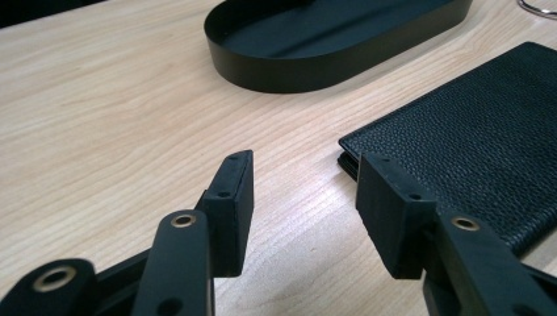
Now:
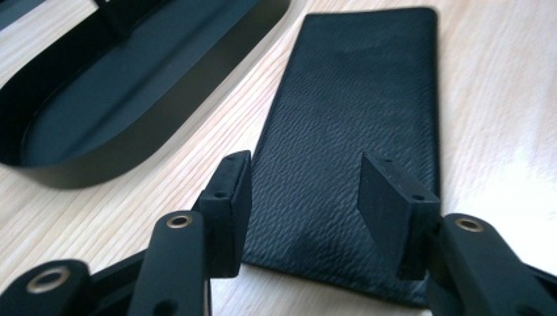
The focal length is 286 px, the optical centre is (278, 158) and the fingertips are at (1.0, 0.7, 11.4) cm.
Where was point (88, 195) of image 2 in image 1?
[270, 98]
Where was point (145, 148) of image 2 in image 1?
[319, 80]
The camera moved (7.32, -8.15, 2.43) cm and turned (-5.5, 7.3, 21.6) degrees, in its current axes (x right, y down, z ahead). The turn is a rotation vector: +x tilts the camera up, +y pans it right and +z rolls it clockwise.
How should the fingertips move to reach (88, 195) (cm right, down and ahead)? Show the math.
Match in image 1: (270, 98)
Lens distortion: small
With the camera's turn undone = (270, 98) rotated by (5.5, -7.3, -21.6) degrees = (206, 83)
Disparity in x = 206 - 88 = 118 px
Pixels from centre = 206 - 278 = -72 px
Depth = (focal length × move right - pixels from centre × move ahead) / disparity = (286 × 7.32 - (-72) × 2.43) / 118 = (2093.52 - (-174.96)) / 118 = 2268.48 / 118 = 19.2 cm
Right of the camera = (x - centre x) × depth / focal length = (88 - 278) × 19.2 / 286 = -12.8 cm
Down from the camera = (y - centre y) × depth / focal length = (195 - 158) × 19.2 / 286 = 2.5 cm
From the fingertips = (right, down, depth) - fingertips = (-12.8, 2.5, 19.2) - (1.0, 0.7, 11.4) = (-13.8, 1.8, 7.8) cm
Would the fingertips close on that exact spot? no
